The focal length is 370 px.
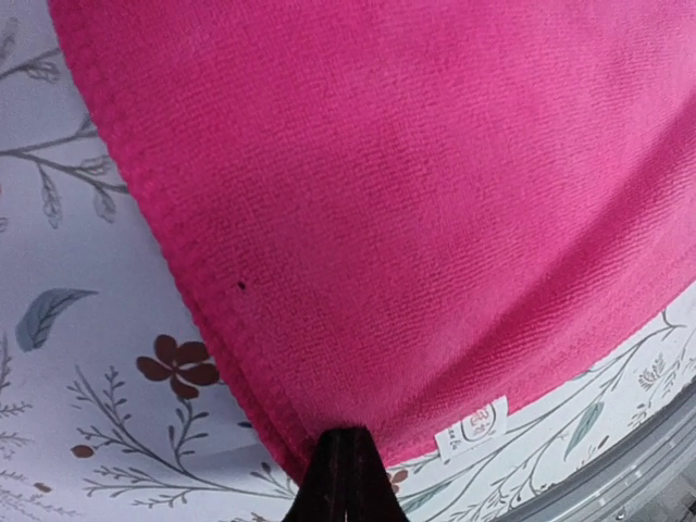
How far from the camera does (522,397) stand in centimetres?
10.6

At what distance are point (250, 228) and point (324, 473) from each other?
54 mm

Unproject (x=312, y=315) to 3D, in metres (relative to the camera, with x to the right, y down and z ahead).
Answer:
(-0.007, 0.013, 0.081)

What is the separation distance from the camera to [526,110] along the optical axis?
0.078 m

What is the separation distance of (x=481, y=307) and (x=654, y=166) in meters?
0.079

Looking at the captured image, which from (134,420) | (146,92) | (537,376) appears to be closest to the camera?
(146,92)

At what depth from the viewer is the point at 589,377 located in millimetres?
116

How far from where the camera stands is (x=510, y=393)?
10.3 centimetres

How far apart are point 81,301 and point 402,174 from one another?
0.078 m

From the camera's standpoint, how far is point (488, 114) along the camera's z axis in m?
0.076

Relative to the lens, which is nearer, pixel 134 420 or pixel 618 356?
pixel 134 420

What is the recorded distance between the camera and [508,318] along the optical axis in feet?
0.304

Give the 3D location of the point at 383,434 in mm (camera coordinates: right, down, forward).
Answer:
(11, 49, 94)

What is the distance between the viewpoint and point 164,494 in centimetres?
9.2

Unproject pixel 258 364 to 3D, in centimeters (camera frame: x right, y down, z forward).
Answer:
(-2.0, 2.5, 8.1)

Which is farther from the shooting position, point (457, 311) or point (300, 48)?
point (457, 311)

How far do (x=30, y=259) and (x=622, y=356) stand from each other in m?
0.198

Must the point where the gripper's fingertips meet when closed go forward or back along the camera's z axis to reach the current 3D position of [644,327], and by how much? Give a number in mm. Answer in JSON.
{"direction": "forward", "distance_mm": 23}

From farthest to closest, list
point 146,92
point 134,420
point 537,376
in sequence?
1. point 537,376
2. point 134,420
3. point 146,92

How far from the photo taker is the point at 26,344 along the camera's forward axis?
0.070 m

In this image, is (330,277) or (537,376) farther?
(537,376)

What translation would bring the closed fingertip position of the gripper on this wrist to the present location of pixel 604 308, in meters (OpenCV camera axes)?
(0.086, -0.034, 0.008)

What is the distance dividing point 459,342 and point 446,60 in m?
0.068

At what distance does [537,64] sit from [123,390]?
13.3 centimetres

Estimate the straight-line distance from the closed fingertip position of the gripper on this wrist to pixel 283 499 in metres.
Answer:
0.034

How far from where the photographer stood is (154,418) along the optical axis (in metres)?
0.083

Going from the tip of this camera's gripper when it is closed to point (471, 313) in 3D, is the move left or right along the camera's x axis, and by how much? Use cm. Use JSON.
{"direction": "right", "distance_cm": 3.2}
